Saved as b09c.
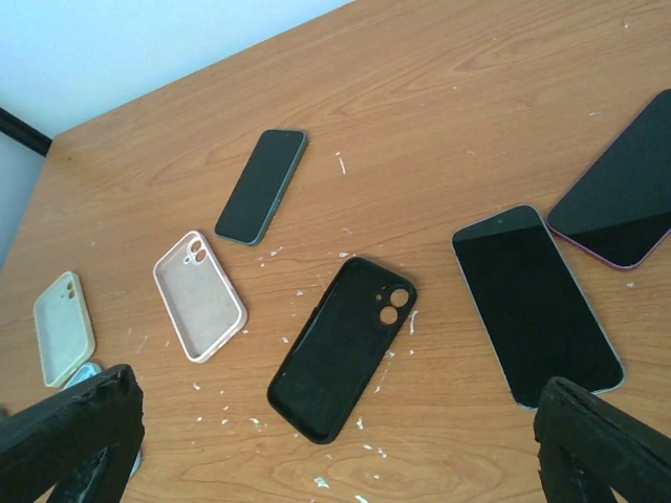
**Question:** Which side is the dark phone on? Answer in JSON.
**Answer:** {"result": "right"}

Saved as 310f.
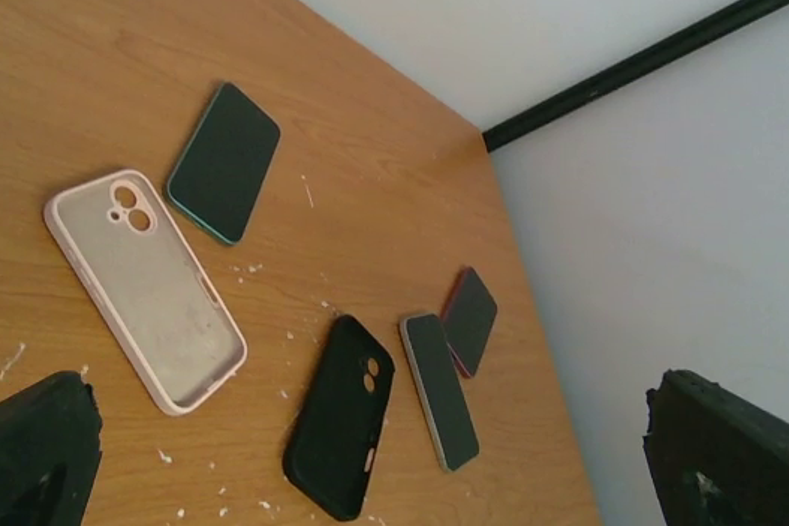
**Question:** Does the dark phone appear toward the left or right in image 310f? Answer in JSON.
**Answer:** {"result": "left"}

